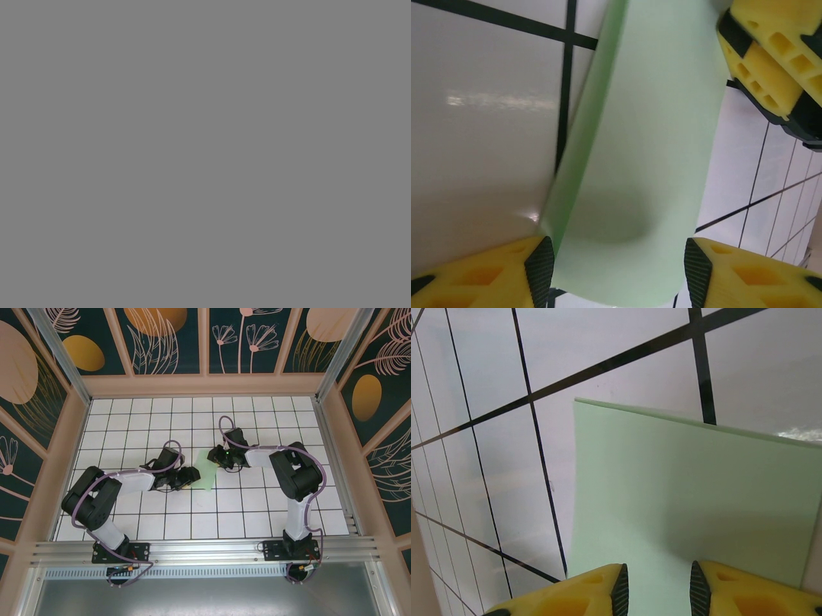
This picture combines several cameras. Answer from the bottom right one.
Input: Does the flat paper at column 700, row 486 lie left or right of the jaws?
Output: Right.
